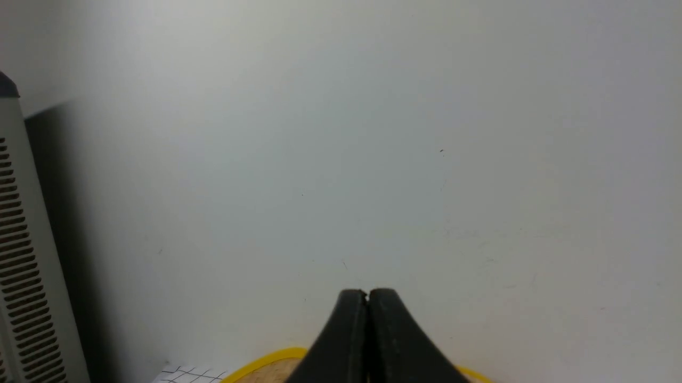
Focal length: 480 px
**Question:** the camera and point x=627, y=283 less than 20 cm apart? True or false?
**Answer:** false

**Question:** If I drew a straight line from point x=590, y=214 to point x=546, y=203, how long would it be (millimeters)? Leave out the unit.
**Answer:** 32

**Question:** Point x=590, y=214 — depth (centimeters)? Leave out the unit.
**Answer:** 37.2

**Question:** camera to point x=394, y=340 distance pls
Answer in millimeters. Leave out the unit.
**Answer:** 89

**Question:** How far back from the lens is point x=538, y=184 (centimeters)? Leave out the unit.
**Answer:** 38.1

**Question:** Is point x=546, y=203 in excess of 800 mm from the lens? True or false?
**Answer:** false

